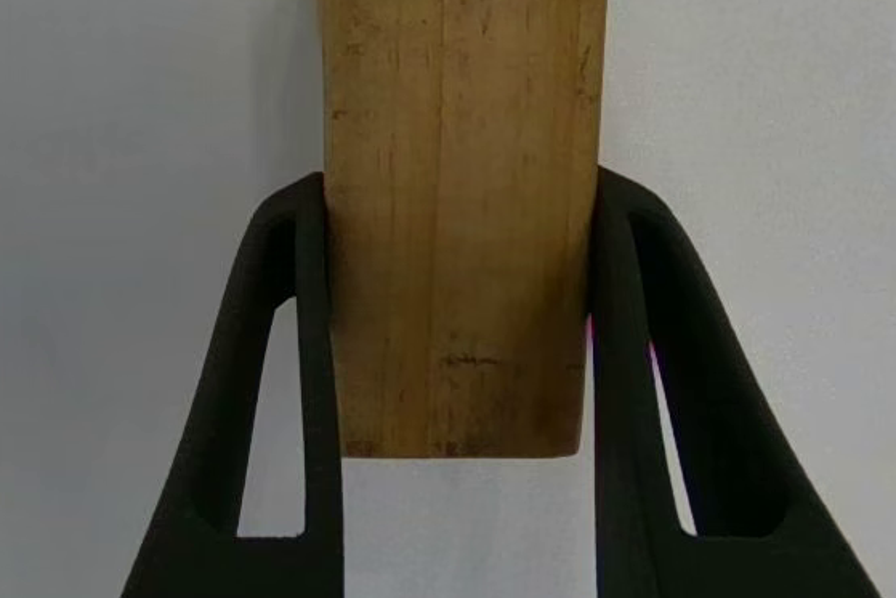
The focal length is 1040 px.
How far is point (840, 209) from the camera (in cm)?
20.1
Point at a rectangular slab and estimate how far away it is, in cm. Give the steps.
Location: (460, 185)
Opposite edges: (324, 188), (597, 188)
Size in pixels = 597 - 324 = 273 px
Actual size ≈ 3.0 cm
Distance from the camera = focal length · actual size / size in pixels = 1040 · 3.0 / 273 = 11.4 cm
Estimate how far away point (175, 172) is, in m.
0.186
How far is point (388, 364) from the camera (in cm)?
11.8
